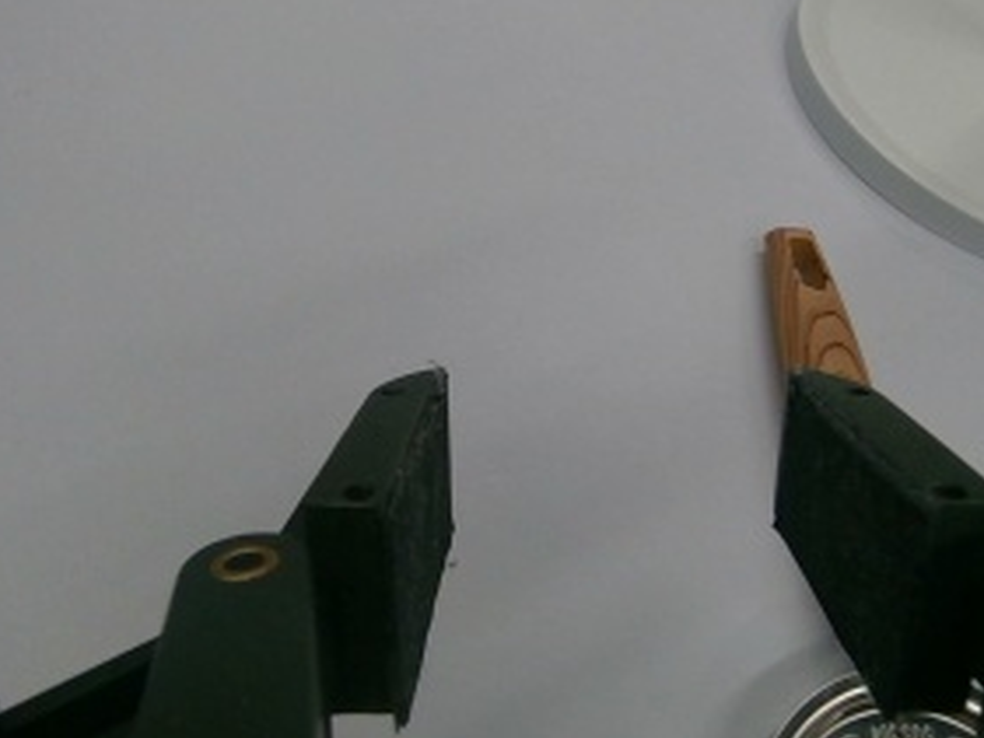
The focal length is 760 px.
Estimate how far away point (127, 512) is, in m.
0.180
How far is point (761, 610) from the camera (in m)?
0.179
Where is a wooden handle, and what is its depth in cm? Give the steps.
Position in the image: (814, 309)
Opposite edges: (770, 316), (842, 302)
Span in pixels = sqrt((842 - 770)^2 + (316 - 302)^2) = 73 px
Physical span: about 2.0 cm
Depth = focal length * physical span / span in pixels = 760 * 2.0 / 73 = 20.8 cm
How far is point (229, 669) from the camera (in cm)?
5.6
